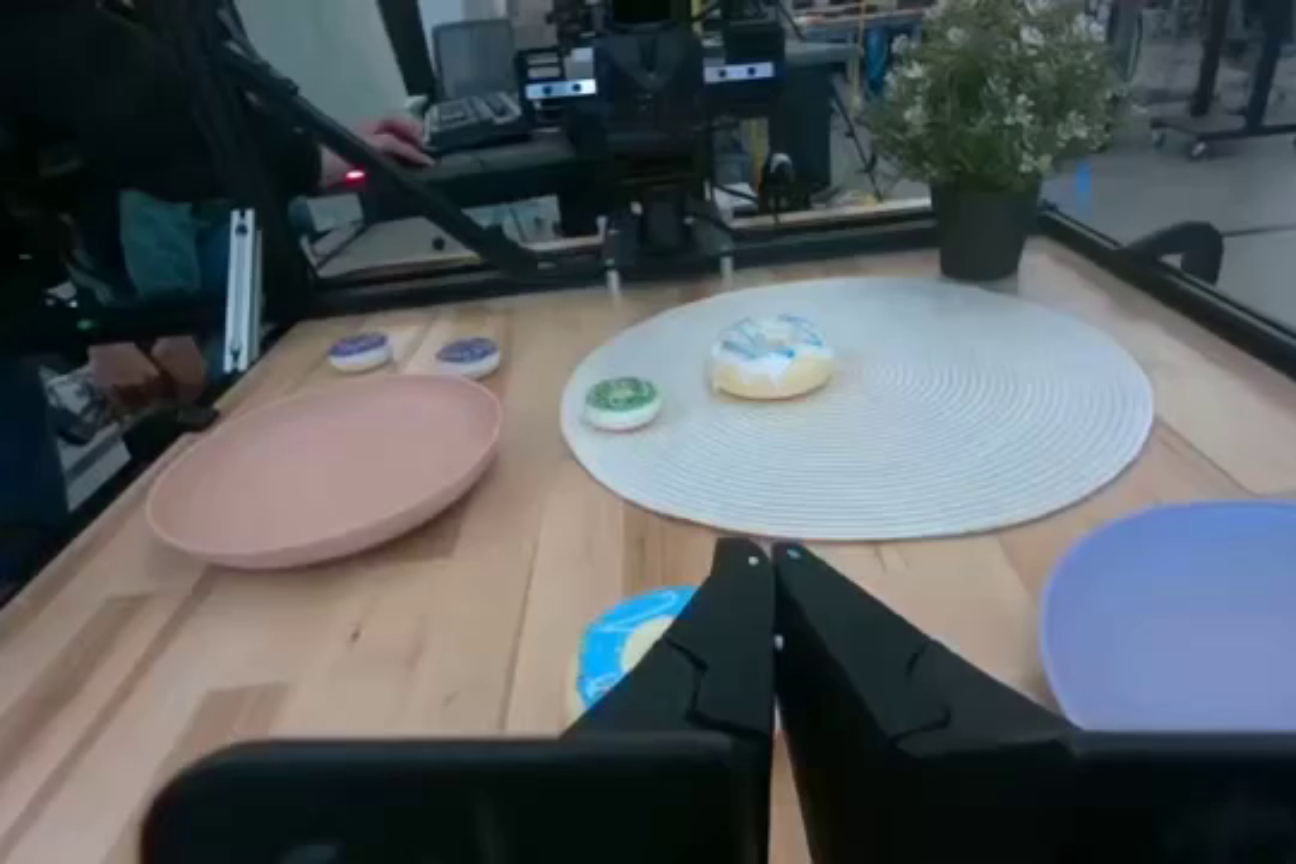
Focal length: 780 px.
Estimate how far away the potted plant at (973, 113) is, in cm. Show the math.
Actual span ≈ 13.7 cm
Edges: (899, 63), (1052, 166)
Span in the image = √((1052 − 899)² + (166 − 63)²) = 184 px
Distance = focal length × actual span / span in the image = 780 × 13.7 / 184 = 58.1 cm
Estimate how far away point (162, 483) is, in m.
0.431
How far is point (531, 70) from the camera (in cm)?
54.1
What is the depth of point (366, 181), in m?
0.742
